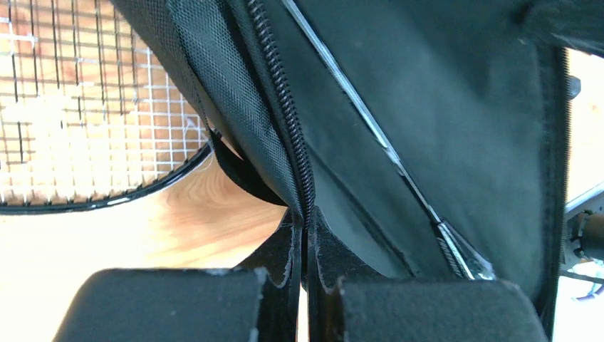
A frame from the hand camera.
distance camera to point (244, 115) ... 0.093 m.
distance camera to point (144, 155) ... 0.193 m.
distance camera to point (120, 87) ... 0.185 m.
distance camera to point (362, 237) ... 0.204 m.
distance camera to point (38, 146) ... 0.171 m.
